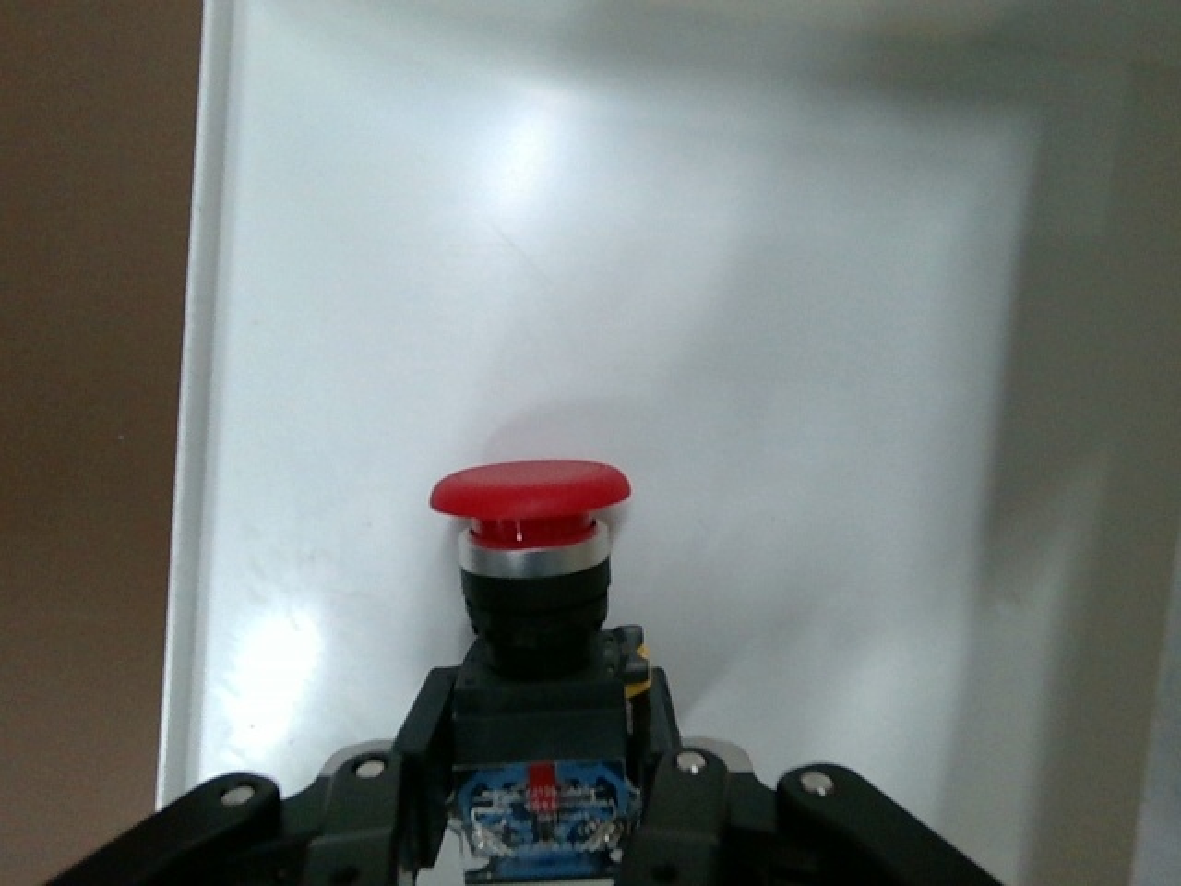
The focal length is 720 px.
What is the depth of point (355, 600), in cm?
16.3
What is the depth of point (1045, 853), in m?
0.179
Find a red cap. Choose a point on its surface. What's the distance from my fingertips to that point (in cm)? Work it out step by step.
Where the fingertips would meet: at (547, 706), depth: about 16.4 cm
Red cap: at (519, 502), depth: about 13.1 cm
Ahead = object depth - fingertip depth = 13.1 - 16.4 = -3.3 cm
Right of the fingertips: about -0.3 cm
Down from the fingertips: about -4.9 cm
Distance = sqrt(ahead^2 + right^2 + down^2) = sqrt((-3.3)^2 + (-0.3)^2 + (-4.9)^2) = 5.9 cm
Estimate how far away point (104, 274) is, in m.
0.298
